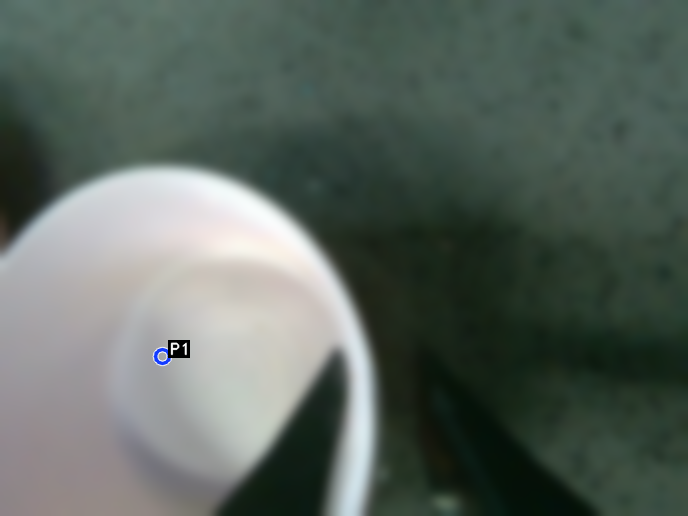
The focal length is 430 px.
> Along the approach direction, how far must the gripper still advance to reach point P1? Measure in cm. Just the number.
3.3
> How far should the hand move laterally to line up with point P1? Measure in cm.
left: 6.9
